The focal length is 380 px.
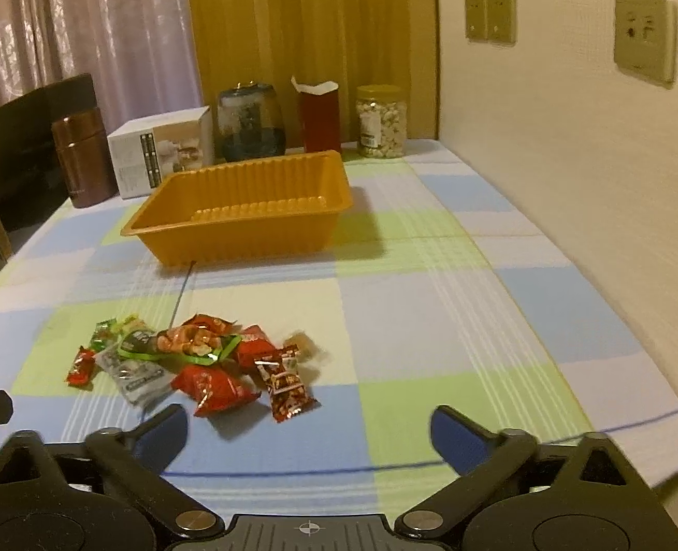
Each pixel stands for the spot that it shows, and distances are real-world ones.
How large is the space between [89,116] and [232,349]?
62.6 centimetres

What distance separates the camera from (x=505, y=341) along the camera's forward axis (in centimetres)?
32.5

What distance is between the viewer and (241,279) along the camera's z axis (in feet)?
1.384

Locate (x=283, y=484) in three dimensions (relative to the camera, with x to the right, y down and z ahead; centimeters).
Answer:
(-3.5, 13.5, 22.4)

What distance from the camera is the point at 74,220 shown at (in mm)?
615

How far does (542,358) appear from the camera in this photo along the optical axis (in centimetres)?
30.4

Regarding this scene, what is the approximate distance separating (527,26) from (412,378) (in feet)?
1.645

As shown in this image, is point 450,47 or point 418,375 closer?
point 418,375

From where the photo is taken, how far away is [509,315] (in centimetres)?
35.5

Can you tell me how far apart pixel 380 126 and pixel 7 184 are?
39.93 inches

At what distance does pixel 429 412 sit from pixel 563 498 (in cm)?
22.3

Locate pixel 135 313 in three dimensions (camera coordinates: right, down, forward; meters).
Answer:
(-0.222, 0.038, 0.384)

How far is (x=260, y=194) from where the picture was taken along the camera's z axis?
0.585 meters

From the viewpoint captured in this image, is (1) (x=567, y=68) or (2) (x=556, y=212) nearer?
(1) (x=567, y=68)

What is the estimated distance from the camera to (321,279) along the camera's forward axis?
415 millimetres

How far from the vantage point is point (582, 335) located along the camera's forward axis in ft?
1.057

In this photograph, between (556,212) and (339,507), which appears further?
(556,212)

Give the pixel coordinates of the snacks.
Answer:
(201, 359)
